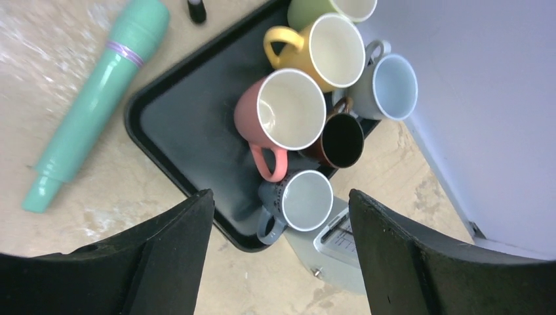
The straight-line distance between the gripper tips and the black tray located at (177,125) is 0.233 metres.
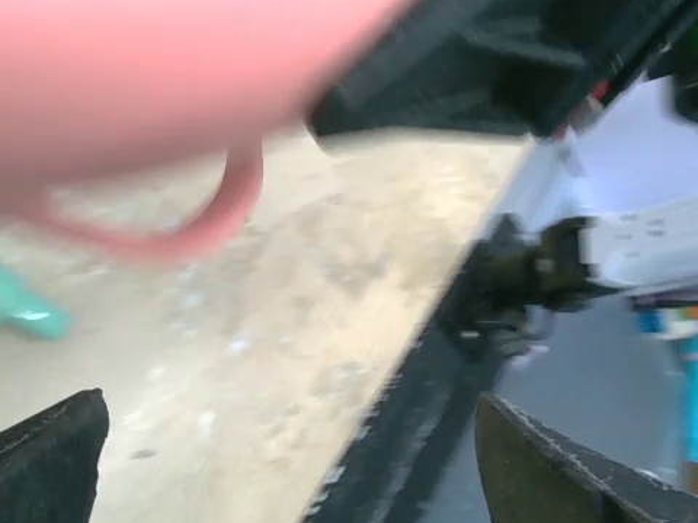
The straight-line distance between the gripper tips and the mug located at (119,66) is 0.084 metres.
